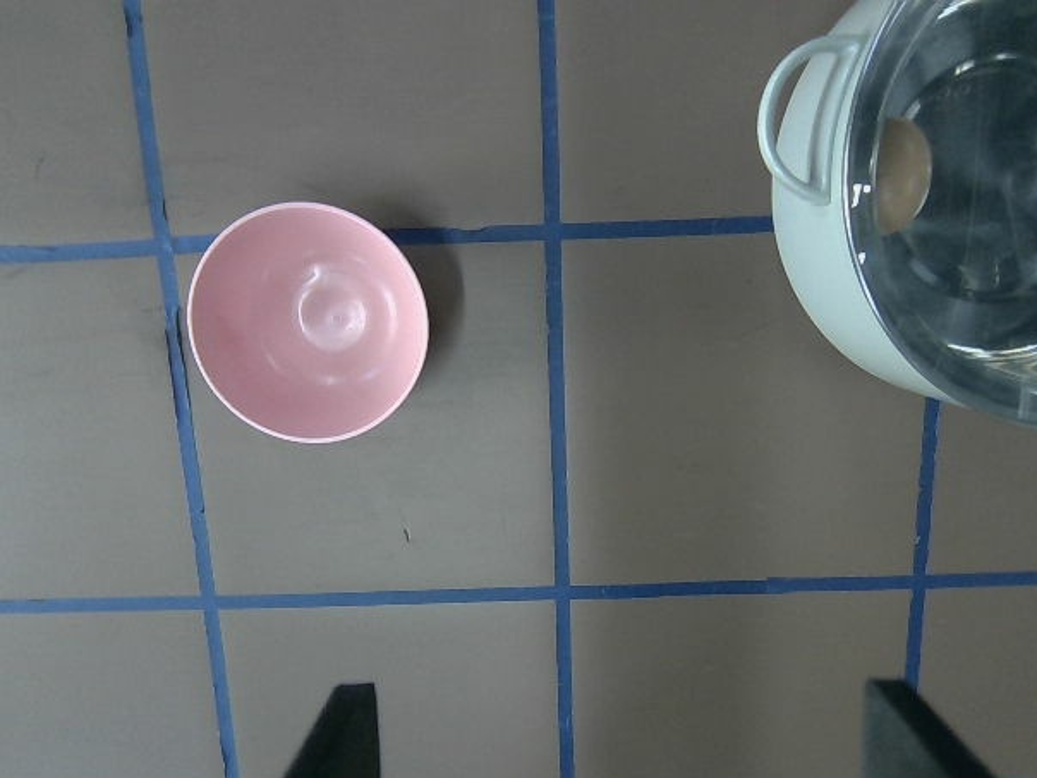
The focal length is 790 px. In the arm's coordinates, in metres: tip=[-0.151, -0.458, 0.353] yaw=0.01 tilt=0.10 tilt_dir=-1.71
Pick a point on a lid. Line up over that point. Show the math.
Lid: at (970, 179)
Where the gripper would land: (581, 392)
Error right in the image ≈ 0.221 m
Error up in the image ≈ 0.126 m
Image right, in the arm's axes = (cos(yaw), sin(yaw)) = (cos(0.01), sin(0.01)) = (1.000, 0.010)
Image up, in the arm's axes = (-sin(yaw), cos(yaw)) = (-0.010, 1.000)
Move = error right · image right + error up · image up = 0.221 · (1.000, 0.010) + 0.126 · (-0.010, 1.000) = (0.220, 0.128) m
Target = tip + move = (-0.151, -0.458) + (0.220, 0.128) = (0.069, -0.330) m
Distance to move = √(0.220² + 0.128²) = 0.255 m
Lined up to begin with (within 0.02 m)? 0.255 ≥ 0.02, so no
